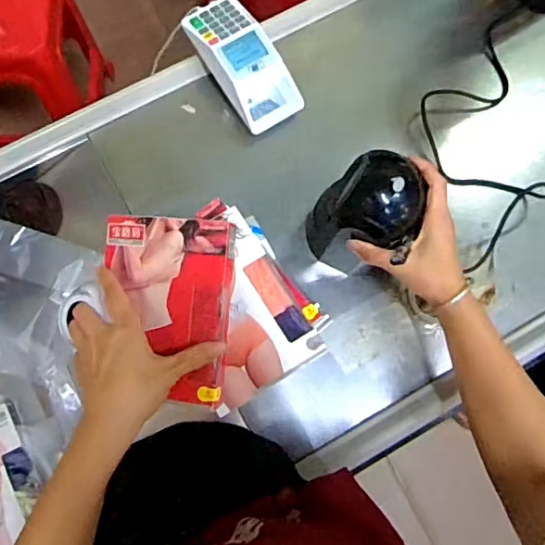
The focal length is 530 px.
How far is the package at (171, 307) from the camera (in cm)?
48.5
